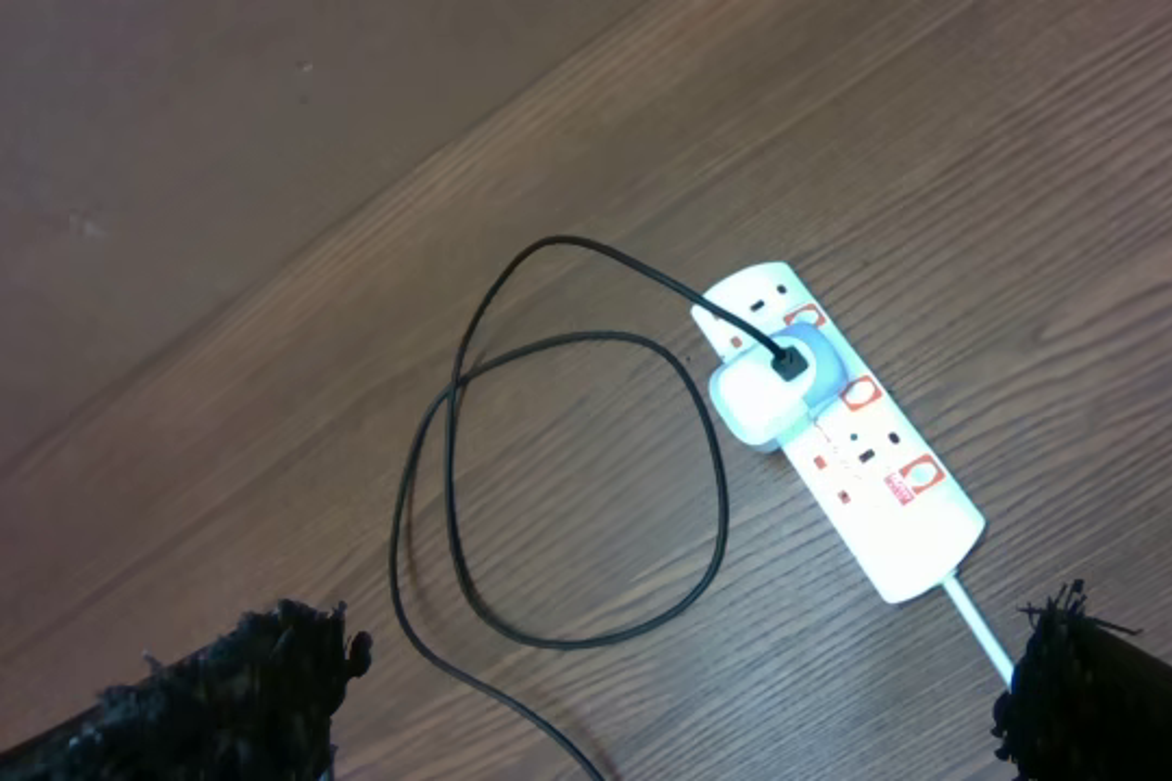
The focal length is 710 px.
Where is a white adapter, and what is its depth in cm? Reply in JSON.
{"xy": [827, 415], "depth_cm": 38.2}
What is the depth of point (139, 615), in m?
0.526
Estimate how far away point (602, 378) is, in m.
0.462
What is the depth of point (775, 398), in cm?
36.1
